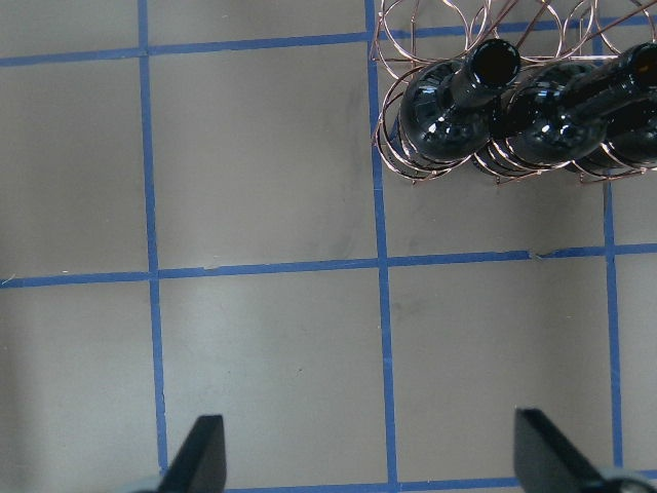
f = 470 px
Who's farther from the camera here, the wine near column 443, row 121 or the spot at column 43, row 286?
the spot at column 43, row 286
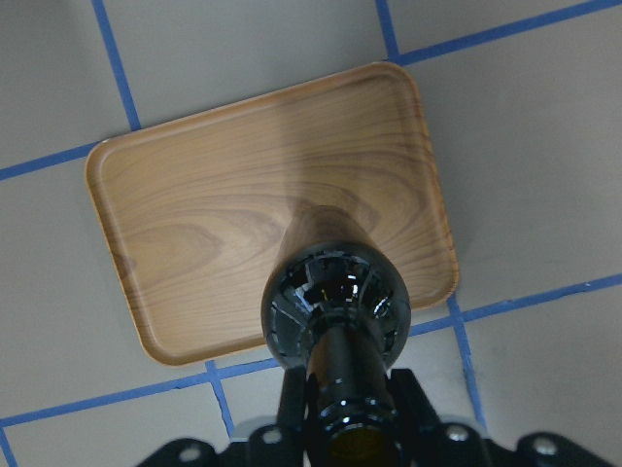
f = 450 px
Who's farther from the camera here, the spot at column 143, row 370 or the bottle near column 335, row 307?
the spot at column 143, row 370
